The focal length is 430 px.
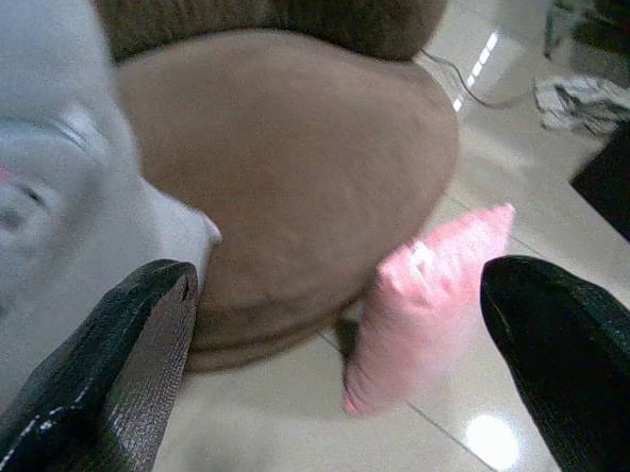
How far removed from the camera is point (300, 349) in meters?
0.85

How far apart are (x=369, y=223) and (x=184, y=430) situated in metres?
0.49

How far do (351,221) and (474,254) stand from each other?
19.8cm

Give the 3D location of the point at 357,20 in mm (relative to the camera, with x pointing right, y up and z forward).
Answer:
(78, 405, 807)

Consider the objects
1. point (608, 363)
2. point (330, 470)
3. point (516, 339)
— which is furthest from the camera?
point (330, 470)

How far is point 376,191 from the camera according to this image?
60.8 cm

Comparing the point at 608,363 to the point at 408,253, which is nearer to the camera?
the point at 608,363

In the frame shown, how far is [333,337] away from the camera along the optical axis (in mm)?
881

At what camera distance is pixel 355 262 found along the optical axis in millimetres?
583

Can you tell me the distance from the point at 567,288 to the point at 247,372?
796 mm

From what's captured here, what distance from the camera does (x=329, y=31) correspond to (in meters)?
0.84

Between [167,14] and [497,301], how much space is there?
2.567 ft

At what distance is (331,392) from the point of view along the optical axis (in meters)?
0.82

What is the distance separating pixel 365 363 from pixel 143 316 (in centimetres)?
67.5

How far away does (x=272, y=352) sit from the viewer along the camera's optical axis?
793 mm

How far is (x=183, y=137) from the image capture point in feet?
1.93

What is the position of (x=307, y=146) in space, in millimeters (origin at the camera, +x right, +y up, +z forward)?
(-12, 127, 610)

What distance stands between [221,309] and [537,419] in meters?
0.46

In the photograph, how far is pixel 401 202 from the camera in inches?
24.60

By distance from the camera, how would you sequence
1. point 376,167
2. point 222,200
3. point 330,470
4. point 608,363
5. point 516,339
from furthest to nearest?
1. point 330,470
2. point 376,167
3. point 222,200
4. point 516,339
5. point 608,363

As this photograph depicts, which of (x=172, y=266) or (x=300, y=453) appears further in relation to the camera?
(x=300, y=453)

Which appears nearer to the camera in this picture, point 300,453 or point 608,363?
point 608,363

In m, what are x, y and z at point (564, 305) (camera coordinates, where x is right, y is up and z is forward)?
(0.043, -0.012, 0.075)
